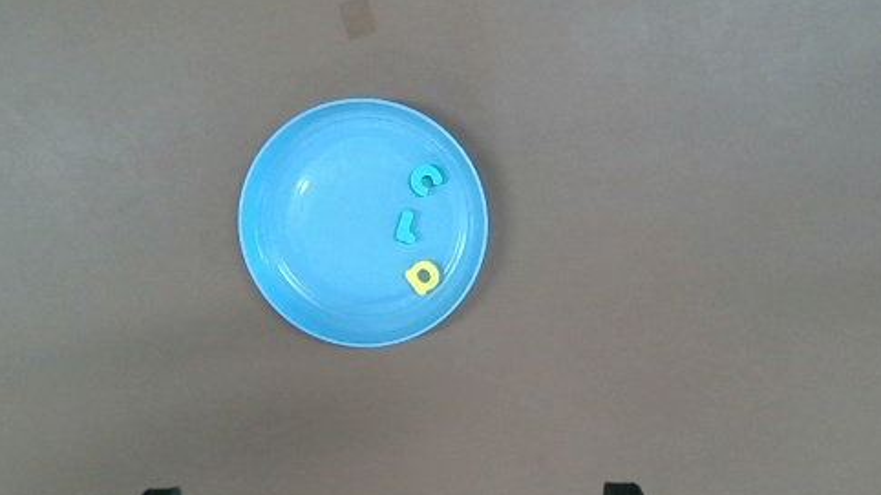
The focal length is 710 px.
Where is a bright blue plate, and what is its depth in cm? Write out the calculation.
Pixel: (329, 252)
Edge pixels: (240, 222), (487, 222)
Apparent size = 487 - 240 = 247 px
Physical size ~ 19.5 cm
Distance = focal length * physical size / apparent size = 710 * 19.5 / 247 = 56.1 cm
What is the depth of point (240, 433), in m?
0.606
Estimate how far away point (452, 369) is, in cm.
59.4
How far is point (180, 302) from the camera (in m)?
0.594
